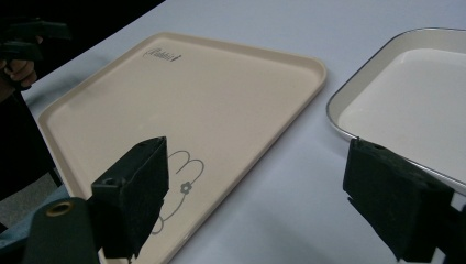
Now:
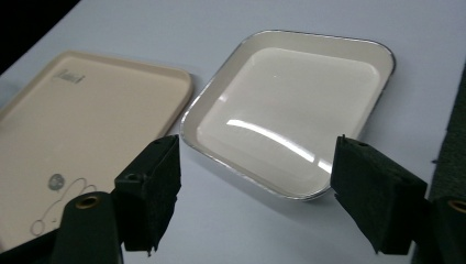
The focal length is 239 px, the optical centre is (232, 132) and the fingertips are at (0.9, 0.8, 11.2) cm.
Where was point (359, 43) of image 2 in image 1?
out of view
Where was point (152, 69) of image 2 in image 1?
[270, 56]
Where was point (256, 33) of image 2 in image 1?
[413, 30]
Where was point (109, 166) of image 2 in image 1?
[218, 143]
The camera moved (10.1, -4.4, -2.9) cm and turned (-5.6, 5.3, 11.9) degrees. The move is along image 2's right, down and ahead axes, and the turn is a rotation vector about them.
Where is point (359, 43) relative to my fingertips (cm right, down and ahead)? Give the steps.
Same point in image 1: out of view, so can't triangulate
Depth: about 20.4 cm
Right of the camera: about 11.0 cm
Down from the camera: about -7.7 cm
From the fingertips = (right, down, depth) - fingertips = (11.0, -7.7, 20.4) - (0.9, 0.8, 11.2) = (10.1, -8.5, 9.2) cm
Would the fingertips close on that exact spot? no
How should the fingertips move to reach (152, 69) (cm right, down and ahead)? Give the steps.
Same point in image 1: (270, 56)
Lens distortion: small
Corrected for the turn = (270, 56) rotated by (5.6, -5.3, -11.9) degrees = (229, 26)
Parallax in x = 229 - 152 = 77 px
Pixels from centre = 229 - 232 = -3 px
Depth = (focal length * move right - pixels from centre * move ahead) / parallax = (239 * 10.1 - (-3) * (-2.9)) / 77 = (2413.9 - 8.7) / 77 = 2405.2 / 77 = 31.2 cm
Right of the camera = (x - centre x) * depth / focal length = (152 - 232) * 31.2 / 239 = -10.4 cm
Down from the camera = (y - centre y) * depth / focal length = (69 - 132) * 31.2 / 239 = -8.2 cm
From the fingertips = (right, down, depth) - fingertips = (-10.4, -8.2, 31.2) - (0.9, 0.8, 11.2) = (-11.3, -9.0, 20.0) cm
Would the fingertips close on that exact spot? no
